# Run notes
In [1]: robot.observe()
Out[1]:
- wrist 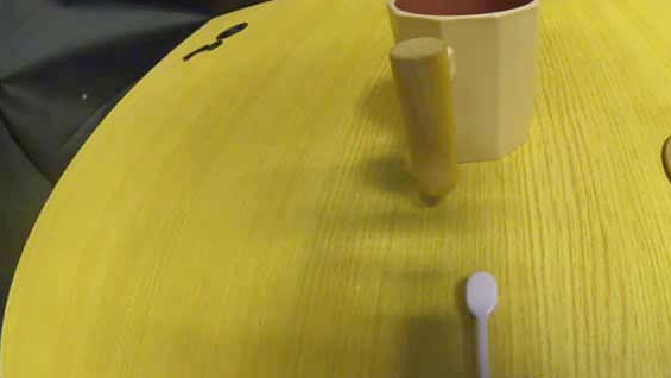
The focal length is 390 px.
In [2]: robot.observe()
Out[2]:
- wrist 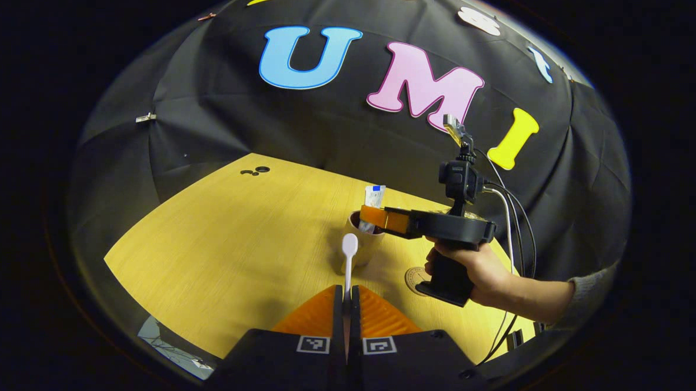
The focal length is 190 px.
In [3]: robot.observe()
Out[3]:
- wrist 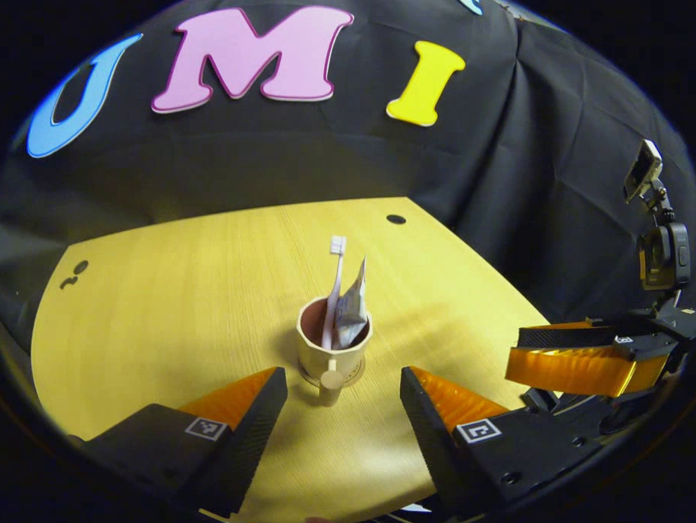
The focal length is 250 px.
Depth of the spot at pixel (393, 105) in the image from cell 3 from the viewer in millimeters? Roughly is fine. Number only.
441
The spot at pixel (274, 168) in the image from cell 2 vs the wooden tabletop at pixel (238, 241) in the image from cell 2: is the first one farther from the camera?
yes
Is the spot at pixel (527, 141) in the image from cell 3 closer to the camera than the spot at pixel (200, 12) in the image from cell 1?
yes
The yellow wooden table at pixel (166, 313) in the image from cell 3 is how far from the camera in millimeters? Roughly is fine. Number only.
307
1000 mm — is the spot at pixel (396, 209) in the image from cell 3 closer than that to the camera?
yes
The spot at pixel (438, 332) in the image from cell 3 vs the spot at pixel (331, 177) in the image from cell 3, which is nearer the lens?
spot at pixel (438, 332) in the image from cell 3
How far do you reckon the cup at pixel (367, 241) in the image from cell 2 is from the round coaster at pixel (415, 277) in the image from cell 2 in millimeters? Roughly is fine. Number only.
168
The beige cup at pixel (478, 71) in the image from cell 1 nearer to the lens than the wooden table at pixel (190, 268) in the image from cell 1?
yes
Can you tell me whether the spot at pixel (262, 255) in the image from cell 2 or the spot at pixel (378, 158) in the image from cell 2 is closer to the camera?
spot at pixel (262, 255) in the image from cell 2
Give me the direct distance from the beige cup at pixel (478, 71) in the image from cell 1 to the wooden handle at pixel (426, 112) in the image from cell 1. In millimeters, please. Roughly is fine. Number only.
43
